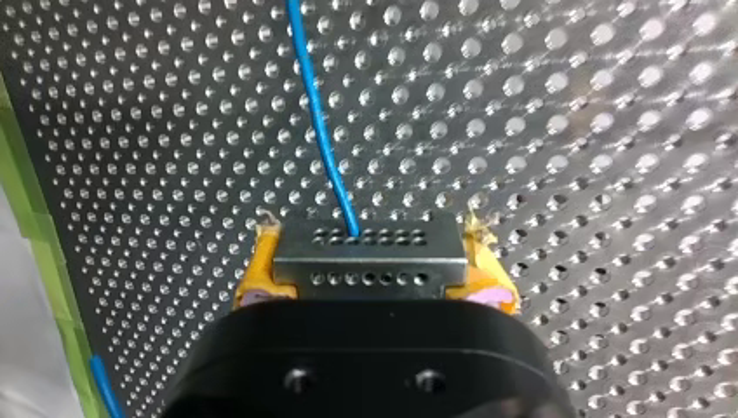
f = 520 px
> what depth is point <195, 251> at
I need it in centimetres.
~39.5cm.
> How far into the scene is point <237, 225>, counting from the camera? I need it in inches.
~14.5in.
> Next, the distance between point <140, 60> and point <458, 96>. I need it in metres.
~0.220m.
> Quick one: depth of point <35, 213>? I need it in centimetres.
~46.2cm.
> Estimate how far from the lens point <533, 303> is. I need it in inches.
~11.7in.
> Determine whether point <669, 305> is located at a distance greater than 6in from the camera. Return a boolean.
True
